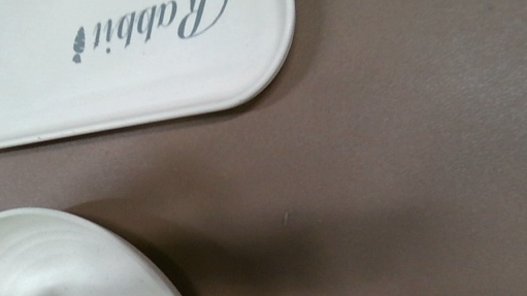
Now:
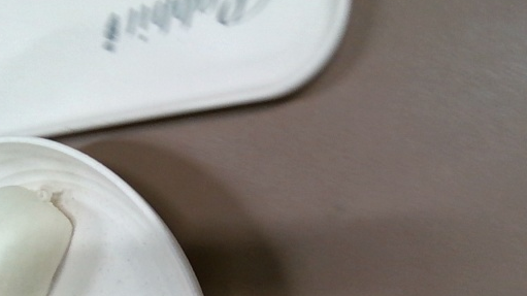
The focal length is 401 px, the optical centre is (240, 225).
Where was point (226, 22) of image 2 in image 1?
[186, 36]
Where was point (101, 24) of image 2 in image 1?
[72, 37]
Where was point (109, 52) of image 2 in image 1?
[79, 64]
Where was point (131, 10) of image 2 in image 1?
[99, 25]
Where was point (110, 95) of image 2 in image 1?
[80, 105]
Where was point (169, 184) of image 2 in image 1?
[137, 189]
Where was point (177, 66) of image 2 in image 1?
[142, 78]
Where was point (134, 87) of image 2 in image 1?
[102, 97]
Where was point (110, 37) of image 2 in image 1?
[80, 50]
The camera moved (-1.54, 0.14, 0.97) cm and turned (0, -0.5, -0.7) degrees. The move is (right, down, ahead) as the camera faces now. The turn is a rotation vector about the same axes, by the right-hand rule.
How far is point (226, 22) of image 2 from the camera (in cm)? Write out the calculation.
Same point in image 1: (186, 36)
Lens distortion: small
Corrected for the turn = (186, 36) rotated by (0, 0.5, 0.7) degrees = (192, 36)
Parallax in x = 192 − 226 = -34 px
Pixels from centre = 192 − 240 = -48 px
Depth = (focal length × move right − pixels from centre × move ahead) / parallax = (401 × (-1.54) − (-48) × 0.97) / (-34) = (-617.54 − (-46.56)) / (-34) = -570.98 / (-34) = 16.8 cm
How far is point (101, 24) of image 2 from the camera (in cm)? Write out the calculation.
Same point in image 1: (72, 37)
Lens distortion: small
Corrected for the turn = (72, 37) rotated by (0, 0.5, 0.7) degrees = (78, 36)
Parallax in x = 78 − 101 = -23 px
Pixels from centre = 78 − 240 = -162 px
Depth = (focal length × move right − pixels from centre × move ahead) / parallax = (401 × (-1.54) − (-162) × 0.97) / (-23) = (-617.54 − (-157.14)) / (-23) = -460.4 / (-23) = 20.0 cm
